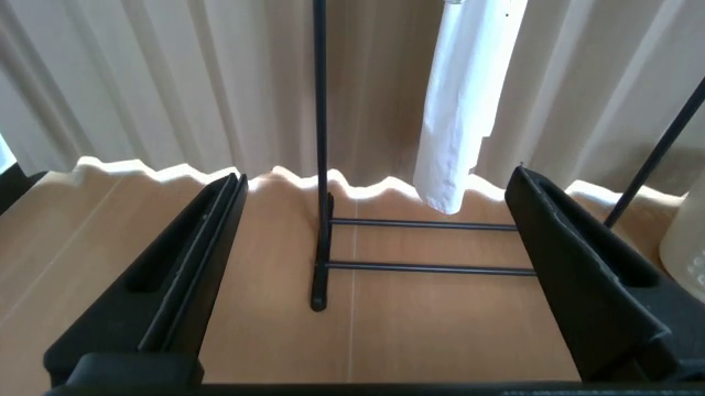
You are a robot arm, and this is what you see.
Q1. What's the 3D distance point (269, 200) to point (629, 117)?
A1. That's roughly 1.150 metres.

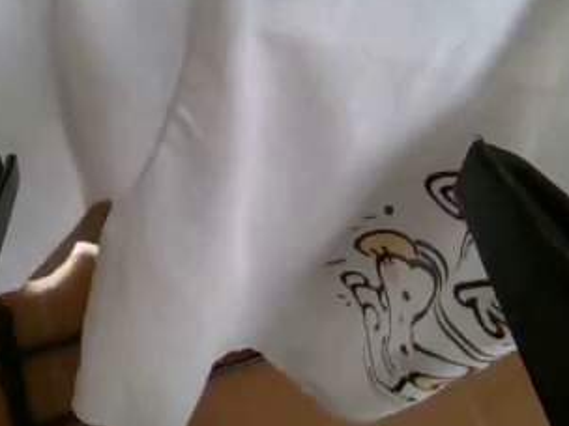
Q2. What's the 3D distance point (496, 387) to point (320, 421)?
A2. That's roughly 0.398 metres.

